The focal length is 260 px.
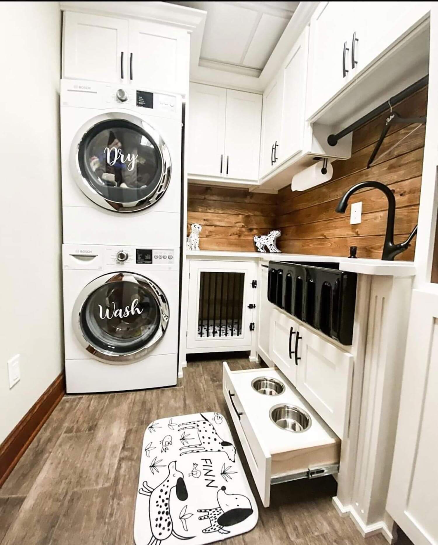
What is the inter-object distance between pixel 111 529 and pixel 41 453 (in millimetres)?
532

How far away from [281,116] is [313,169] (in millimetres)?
523

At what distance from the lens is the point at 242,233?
260 centimetres

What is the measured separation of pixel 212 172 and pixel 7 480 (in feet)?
7.19

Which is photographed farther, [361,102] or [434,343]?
[361,102]

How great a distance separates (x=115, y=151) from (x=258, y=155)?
125cm

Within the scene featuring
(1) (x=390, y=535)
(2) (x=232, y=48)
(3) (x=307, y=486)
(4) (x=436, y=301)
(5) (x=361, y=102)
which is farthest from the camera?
(2) (x=232, y=48)

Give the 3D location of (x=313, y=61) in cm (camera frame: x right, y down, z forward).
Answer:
(52, -116, 145)

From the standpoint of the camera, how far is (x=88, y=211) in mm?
1575

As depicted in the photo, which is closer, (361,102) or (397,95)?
(397,95)

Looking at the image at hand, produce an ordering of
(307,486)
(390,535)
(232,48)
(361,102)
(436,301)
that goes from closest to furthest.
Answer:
(436,301)
(390,535)
(307,486)
(361,102)
(232,48)

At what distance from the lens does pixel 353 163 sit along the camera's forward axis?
1608mm

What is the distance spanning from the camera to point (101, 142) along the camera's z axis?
5.10 ft

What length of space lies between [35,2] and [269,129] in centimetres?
155

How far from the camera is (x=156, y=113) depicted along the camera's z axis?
5.27ft

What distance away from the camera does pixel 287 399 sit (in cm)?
126

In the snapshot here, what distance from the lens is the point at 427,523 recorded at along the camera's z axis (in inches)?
29.6

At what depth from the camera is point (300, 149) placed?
5.28ft

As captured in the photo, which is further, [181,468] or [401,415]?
[181,468]

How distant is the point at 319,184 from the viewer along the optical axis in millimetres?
1905

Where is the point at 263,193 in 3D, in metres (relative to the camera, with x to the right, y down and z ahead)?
(0.45, -0.78, 2.63)

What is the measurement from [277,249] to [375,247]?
3.85 feet

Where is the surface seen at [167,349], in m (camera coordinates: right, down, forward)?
(-0.35, 0.52, 1.76)
